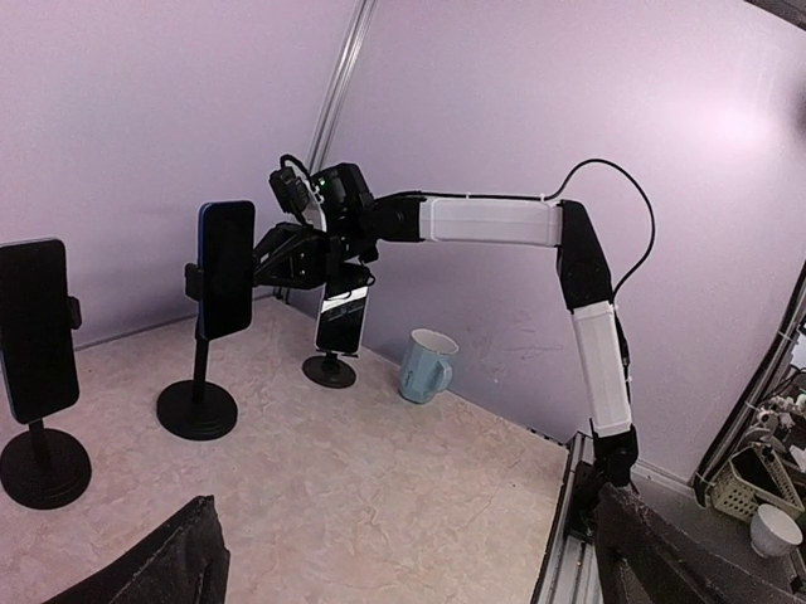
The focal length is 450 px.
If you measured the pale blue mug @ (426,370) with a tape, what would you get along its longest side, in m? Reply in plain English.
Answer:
Judging from the image, the pale blue mug @ (426,370) is about 0.127 metres long.
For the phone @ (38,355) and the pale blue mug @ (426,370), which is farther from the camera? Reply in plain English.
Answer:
Of the phone @ (38,355) and the pale blue mug @ (426,370), the camera is farther from the pale blue mug.
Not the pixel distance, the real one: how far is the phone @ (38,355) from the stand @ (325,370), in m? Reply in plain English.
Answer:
Taking depth into account, the phone @ (38,355) and the stand @ (325,370) are 0.509 metres apart.
